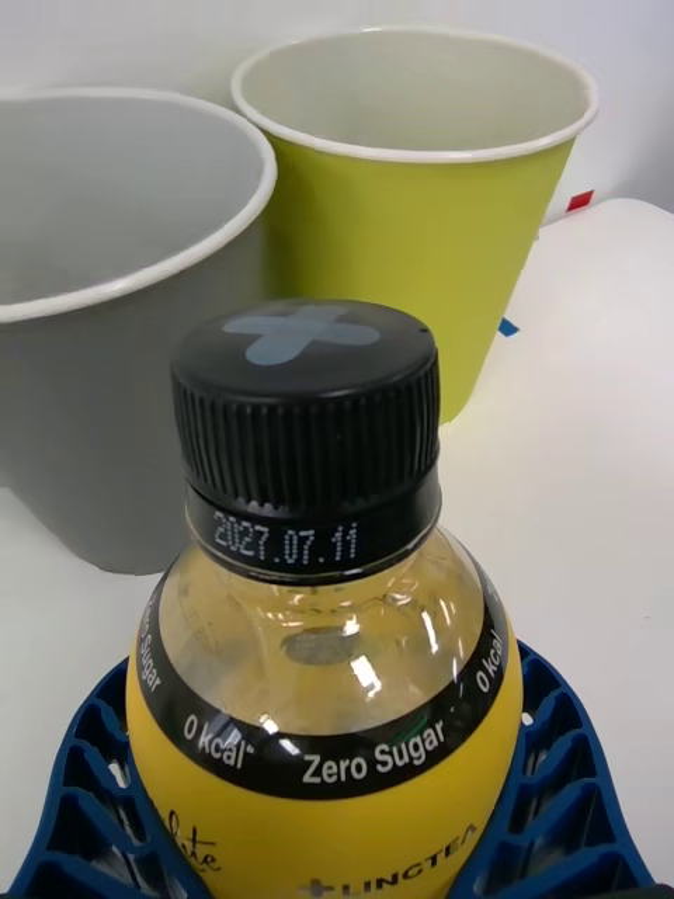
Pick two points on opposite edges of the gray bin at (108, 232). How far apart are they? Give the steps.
Real size ≈ 28.2 cm
Opposite edges: (137, 90), (137, 572)
Size in the image = 572 - 90 = 482 px
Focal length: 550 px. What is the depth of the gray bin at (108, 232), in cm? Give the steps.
Distance from the camera = focal length × real size / size in the image = 550 × 28.2 / 482 = 32.2 cm
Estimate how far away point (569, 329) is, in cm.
53.5
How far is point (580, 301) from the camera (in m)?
0.566
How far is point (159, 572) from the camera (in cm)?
36.8
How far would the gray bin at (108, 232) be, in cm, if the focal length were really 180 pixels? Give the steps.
Distance from the camera = focal length × real size / size in the image = 180 × 28.2 / 482 = 10.5 cm
